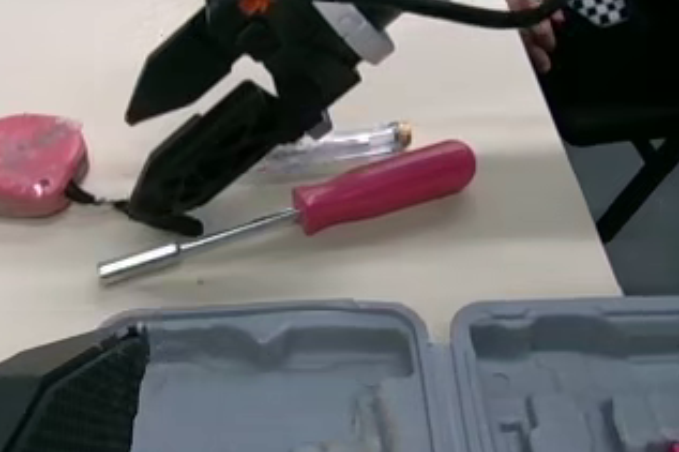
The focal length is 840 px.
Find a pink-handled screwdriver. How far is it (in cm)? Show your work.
Pixel: (427, 174)
Edge pixels: (100, 272), (473, 160)
Span in the image = √((473 − 100)² + (272 − 160)²) = 389 px
Real span ≈ 17.1 cm
Distance from the camera = focal length × real span ÷ span in the image = 840 × 17.1 ÷ 389 = 36.9 cm
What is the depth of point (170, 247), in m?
0.361
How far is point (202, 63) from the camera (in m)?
0.347
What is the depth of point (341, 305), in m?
0.311
